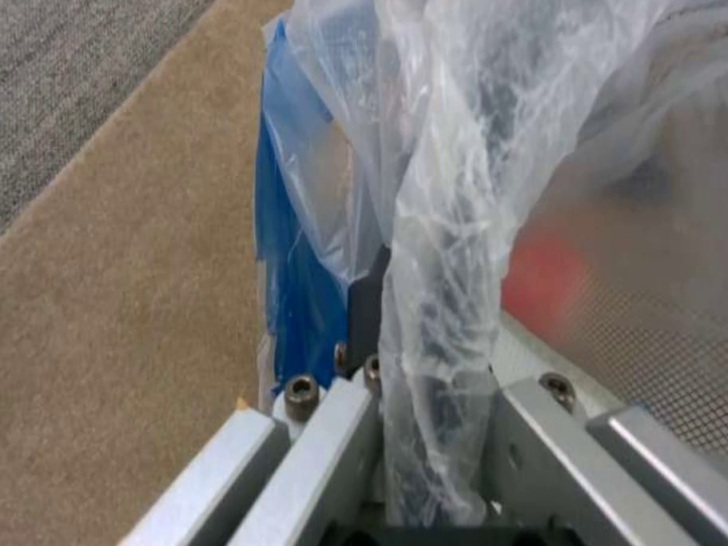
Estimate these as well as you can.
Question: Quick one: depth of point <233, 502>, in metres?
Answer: It's about 0.071 m away.

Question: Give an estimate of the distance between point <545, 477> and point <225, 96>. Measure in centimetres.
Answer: Roughly 50.4 cm.

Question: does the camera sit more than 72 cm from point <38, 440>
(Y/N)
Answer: N

